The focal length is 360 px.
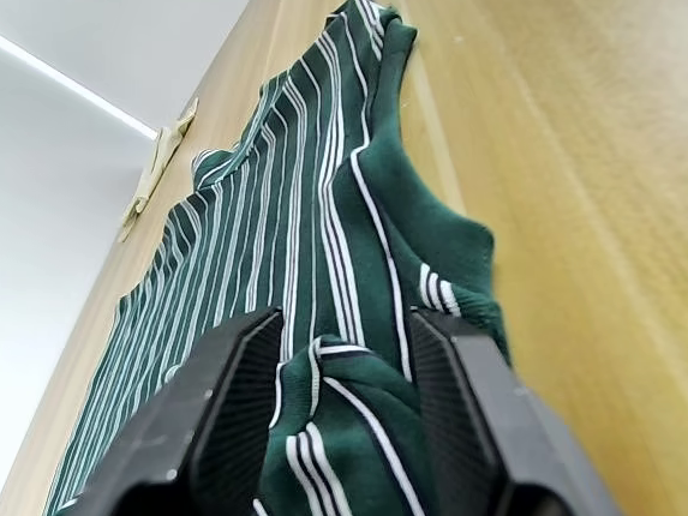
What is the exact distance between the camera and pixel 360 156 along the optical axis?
0.15 meters

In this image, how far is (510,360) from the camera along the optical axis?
0.300ft

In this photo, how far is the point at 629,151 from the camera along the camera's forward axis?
0.09m

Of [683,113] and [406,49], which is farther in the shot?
[406,49]

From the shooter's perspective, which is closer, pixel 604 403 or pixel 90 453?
pixel 604 403

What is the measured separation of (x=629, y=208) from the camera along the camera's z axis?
0.285 feet

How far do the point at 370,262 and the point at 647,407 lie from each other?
0.08 metres

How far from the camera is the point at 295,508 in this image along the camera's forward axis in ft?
0.33

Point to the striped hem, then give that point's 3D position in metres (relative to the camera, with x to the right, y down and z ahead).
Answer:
(340, 409), at (-0.001, 0.045, 0.104)

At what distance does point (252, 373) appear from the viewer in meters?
0.07

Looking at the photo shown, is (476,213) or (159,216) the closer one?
(476,213)

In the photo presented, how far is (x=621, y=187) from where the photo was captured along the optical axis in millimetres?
90

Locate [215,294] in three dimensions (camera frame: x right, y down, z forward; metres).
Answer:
(-0.086, 0.025, 0.242)

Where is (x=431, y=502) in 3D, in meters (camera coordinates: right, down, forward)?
(0.021, 0.058, 0.084)

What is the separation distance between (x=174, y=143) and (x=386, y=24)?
630 mm

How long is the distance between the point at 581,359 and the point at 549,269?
24 mm

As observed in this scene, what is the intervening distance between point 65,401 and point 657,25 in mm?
640

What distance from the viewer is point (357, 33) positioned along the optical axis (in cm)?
22.2
